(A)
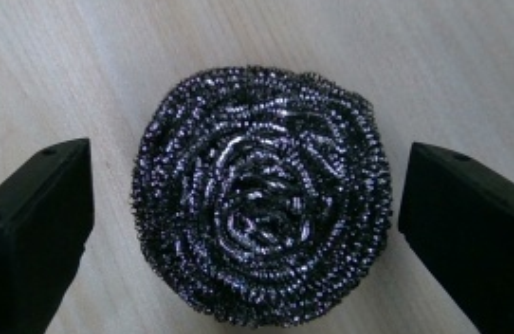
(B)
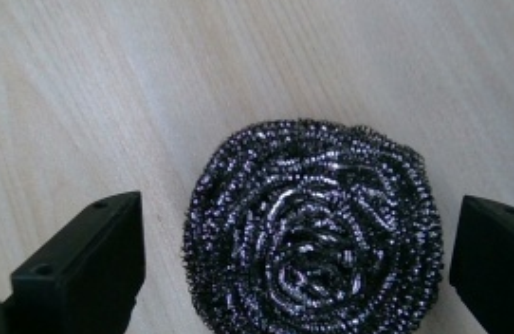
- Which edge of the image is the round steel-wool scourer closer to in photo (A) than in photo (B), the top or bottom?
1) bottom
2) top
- 2
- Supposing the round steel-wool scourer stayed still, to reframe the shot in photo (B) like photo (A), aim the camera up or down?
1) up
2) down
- 2
